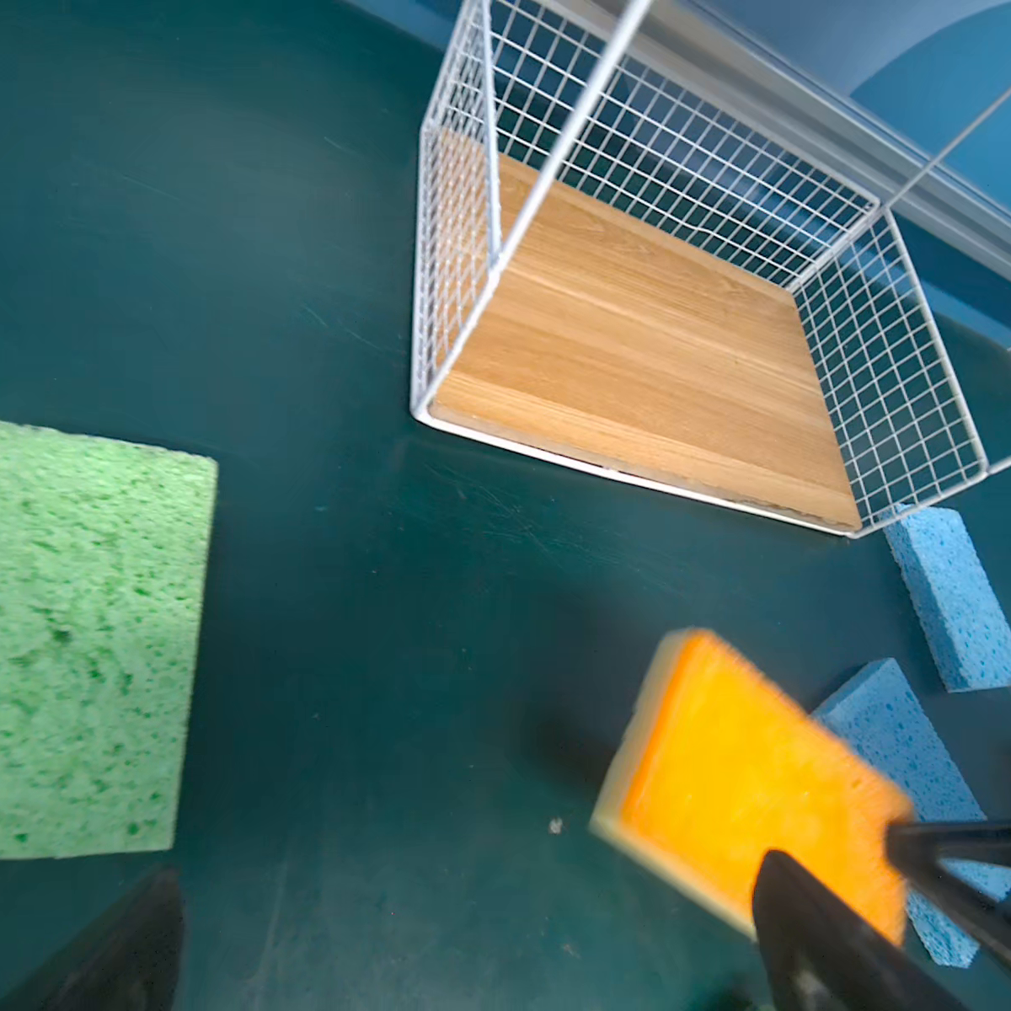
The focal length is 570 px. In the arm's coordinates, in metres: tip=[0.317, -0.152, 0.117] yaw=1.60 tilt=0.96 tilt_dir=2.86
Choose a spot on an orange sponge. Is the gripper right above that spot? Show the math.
Orange sponge: at (731, 781)
Where the gripper would land: (325, 859)
Offset right in the image ≈ 0.112 m
Offset up in the image ≈ 0.020 m
Image right, in the arm's axes = (cos(yaw), sin(yaw)) = (cos(1.60), sin(1.60)) = (-0.029, 1.000)
Image up, in the arm's axes = (-sin(yaw), cos(yaw)) = (-1.000, -0.029)
Move = offset right * image right + offset up * image up = 0.112 * (-0.029, 1.000) + 0.020 * (-1.000, -0.029) = (-0.023, 0.111) m
New position = tip + move = (0.317, -0.152) + (-0.023, 0.111) = (0.294, -0.041) m
Length of the move = sqrt((-0.023)^2 + 0.111^2) = 0.113 m
Lined up (within 0.02 m)? 0.113 >= 0.02, so no
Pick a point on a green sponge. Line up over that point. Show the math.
Green sponge: at (24, 742)
Where the gripper would land: (325, 859)
Offset right in the image ≈ -0.084 m
Offset up in the image ≈ 0.027 m
Image right, in the arm's axes = (cos(yaw), sin(yaw)) = (cos(1.60), sin(1.60)) = (-0.029, 1.000)
Image up, in the arm's axes = (-sin(yaw), cos(yaw)) = (-1.000, -0.029)
Move = offset right * image right + offset up * image up = -0.084 * (-0.029, 1.000) + 0.027 * (-1.000, -0.029) = (-0.025, -0.085) m
New position = tip + move = (0.317, -0.152) + (-0.025, -0.085) = (0.292, -0.237) m
Length of the move = sqrt((-0.025)^2 + (-0.085)^2) = 0.089 m
Lined up before the move (within 0.02 m)? 0.089 >= 0.02, so no
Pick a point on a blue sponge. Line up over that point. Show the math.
Blue sponge: at (956, 605)
Where the gripper would land: (325, 859)
Offset right in the image ≈ 0.382 m
Offset up in the image ≈ 0.127 m
Image right, in the arm's axes = (cos(yaw), sin(yaw)) = (cos(1.60), sin(1.60)) = (-0.029, 1.000)
Image up, in the arm's axes = (-sin(yaw), cos(yaw)) = (-1.000, -0.029)
Move = offset right * image right + offset up * image up = 0.382 * (-0.029, 1.000) + 0.127 * (-1.000, -0.029) = (-0.138, 0.378) m
New position = tip + move = (0.317, -0.152) + (-0.138, 0.378) = (0.179, 0.226) m
Length of the move = sqrt((-0.138)^2 + 0.378^2) = 0.402 m
Lined up before the move (within 0.02 m)? 0.402 >= 0.02, so no
